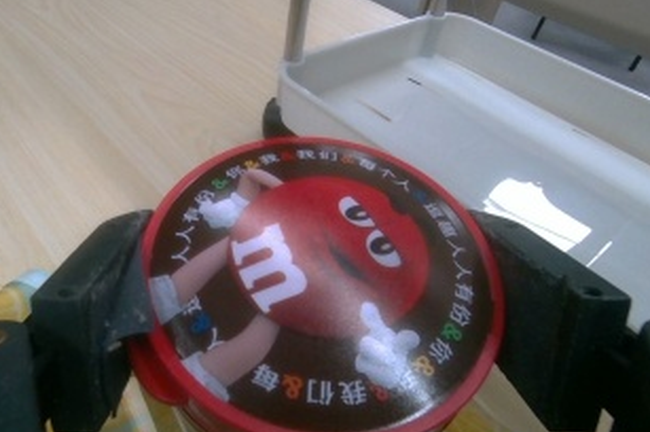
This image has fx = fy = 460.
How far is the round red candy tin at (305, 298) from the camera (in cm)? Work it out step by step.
True size ≈ 6.0 cm
Edge pixels: (151, 298), (500, 298)
Size in the image = 500 - 151 = 349 px
Depth = focal length * true size / size in the image = 460 * 6.0 / 349 = 7.9 cm
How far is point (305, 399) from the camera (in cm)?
6.7
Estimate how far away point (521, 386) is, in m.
0.08
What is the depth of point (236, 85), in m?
0.41
